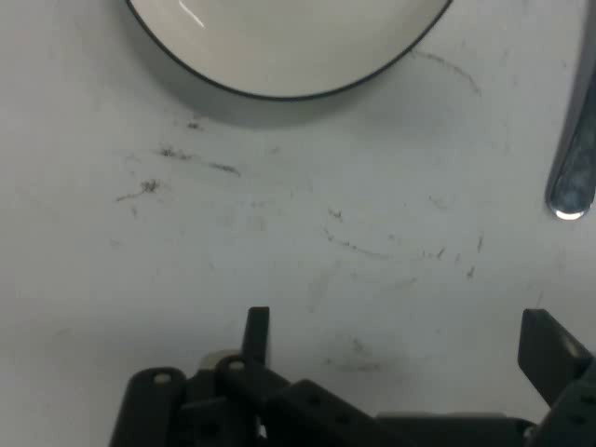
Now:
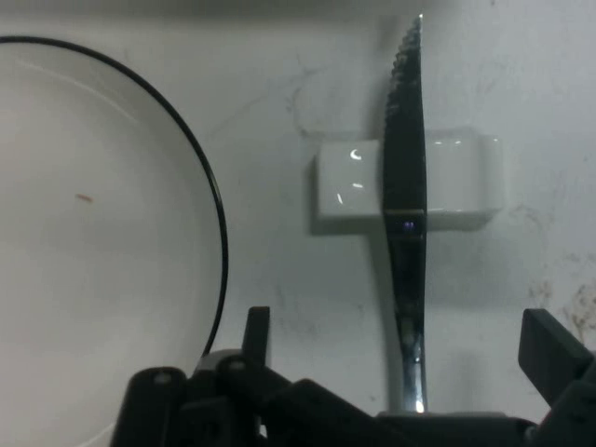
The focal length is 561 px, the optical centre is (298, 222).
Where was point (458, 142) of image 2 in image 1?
out of view
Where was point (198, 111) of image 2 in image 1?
out of view
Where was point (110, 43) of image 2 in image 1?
out of view
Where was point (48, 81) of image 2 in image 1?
out of view
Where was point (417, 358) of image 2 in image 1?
out of view
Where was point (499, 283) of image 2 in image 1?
out of view
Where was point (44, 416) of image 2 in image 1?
[294, 51]
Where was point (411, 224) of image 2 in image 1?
out of view
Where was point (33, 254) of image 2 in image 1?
out of view
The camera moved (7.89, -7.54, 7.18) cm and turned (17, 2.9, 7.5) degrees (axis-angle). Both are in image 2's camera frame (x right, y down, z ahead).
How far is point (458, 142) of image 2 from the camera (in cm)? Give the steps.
In image 1: out of view, so can't triangulate
Depth ≈ 21.7 cm
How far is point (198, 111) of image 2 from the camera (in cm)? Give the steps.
In image 1: out of view, so can't triangulate
Depth ≈ 24.1 cm
